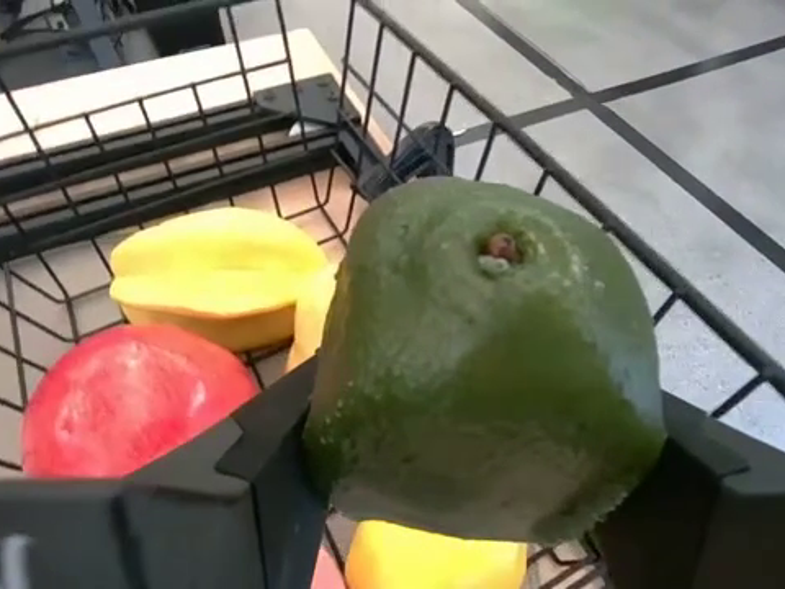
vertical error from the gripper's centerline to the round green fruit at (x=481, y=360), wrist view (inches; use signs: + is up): +1.0
